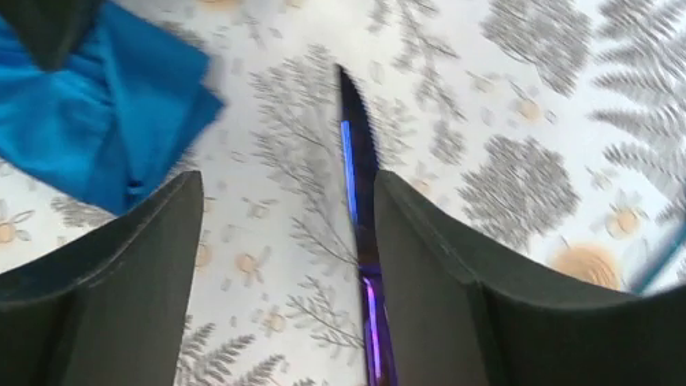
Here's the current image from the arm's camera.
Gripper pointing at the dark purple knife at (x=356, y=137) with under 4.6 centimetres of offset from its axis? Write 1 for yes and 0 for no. 0
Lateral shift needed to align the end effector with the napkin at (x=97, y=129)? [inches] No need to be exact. Left: 4 inches.
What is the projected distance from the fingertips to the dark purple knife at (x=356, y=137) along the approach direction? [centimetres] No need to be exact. 9 centimetres.
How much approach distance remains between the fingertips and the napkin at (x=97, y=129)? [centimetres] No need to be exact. 7 centimetres.
